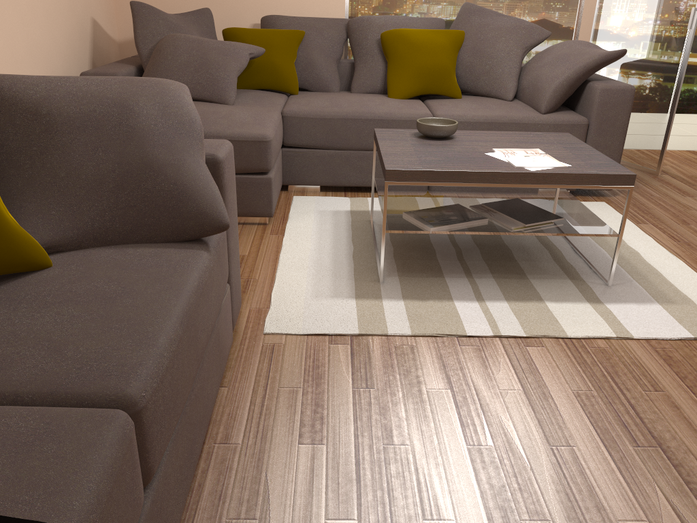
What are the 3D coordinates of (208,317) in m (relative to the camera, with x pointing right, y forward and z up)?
(-0.40, 1.74, -0.16)

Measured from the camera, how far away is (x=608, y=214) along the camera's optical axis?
385 cm

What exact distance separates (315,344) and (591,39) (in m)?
4.17

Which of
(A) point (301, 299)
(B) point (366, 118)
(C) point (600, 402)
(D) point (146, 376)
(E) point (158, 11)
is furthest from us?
(E) point (158, 11)

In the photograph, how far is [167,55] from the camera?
3.90 metres

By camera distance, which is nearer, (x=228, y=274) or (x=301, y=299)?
(x=228, y=274)

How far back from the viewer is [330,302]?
8.72 feet

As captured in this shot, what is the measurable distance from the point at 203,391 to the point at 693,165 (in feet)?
16.0

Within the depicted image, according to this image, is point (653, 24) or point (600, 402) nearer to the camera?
point (600, 402)

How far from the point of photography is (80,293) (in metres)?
1.47

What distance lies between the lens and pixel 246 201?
11.3 ft

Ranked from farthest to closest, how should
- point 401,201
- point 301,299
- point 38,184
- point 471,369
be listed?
point 401,201
point 301,299
point 471,369
point 38,184

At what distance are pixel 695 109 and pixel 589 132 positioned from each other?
596 cm

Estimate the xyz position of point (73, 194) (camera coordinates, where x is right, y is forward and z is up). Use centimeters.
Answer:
(-77, 169, 19)

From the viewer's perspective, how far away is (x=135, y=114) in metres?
1.83

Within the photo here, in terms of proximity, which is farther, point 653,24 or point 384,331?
point 653,24

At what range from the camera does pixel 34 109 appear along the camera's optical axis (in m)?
1.72

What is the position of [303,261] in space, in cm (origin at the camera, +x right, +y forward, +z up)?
(-23, 306, 0)

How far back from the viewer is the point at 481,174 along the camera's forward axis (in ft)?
8.68

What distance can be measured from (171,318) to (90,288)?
0.24 meters

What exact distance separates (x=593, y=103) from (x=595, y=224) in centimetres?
139

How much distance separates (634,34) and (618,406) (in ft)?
12.4

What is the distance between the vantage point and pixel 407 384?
2.13 m
